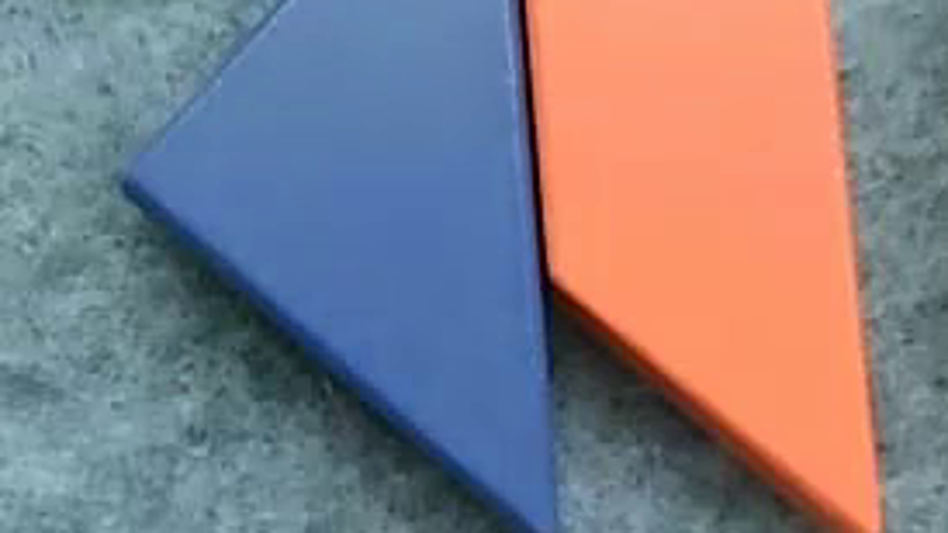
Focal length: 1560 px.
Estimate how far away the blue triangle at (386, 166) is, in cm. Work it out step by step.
Physical span: about 3.3 cm
Edges: (126, 187), (529, 155)
Apparent span = sqrt((529 - 126)^2 + (187 - 155)^2) = 404 px
Depth = focal length * physical span / apparent span = 1560 * 3.3 / 404 = 12.7 cm
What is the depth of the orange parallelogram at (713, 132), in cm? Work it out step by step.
Physical span: about 2.5 cm
Edges: (538, 150), (841, 119)
Apparent span = sqrt((841 - 538)^2 + (150 - 119)^2) = 305 px
Depth = focal length * physical span / apparent span = 1560 * 2.5 / 305 = 12.8 cm
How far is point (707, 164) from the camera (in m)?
0.127
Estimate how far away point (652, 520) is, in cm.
13.4
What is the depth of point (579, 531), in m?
0.134
